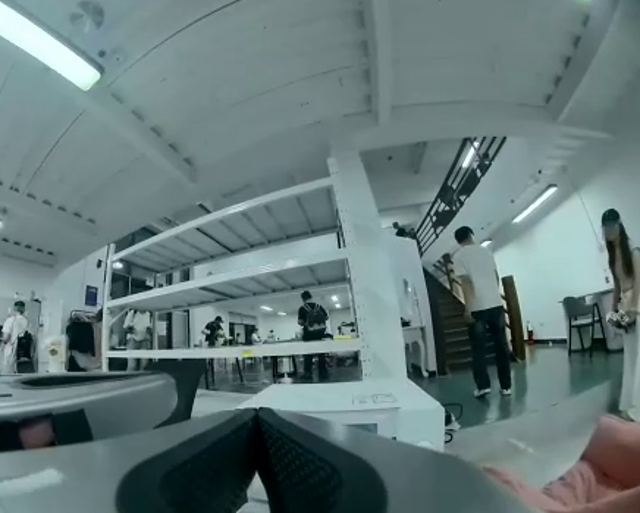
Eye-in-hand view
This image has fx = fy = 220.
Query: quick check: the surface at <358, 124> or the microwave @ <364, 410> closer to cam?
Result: The microwave @ <364, 410>.
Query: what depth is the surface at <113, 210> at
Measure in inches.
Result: 85.3 in.
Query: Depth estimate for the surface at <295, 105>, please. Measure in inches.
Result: 69.9 in.
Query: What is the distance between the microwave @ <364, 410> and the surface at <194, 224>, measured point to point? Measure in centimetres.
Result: 138.7 cm.
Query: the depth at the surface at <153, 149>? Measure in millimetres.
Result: 1526 mm.
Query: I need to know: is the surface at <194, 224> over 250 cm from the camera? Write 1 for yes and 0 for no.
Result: 0
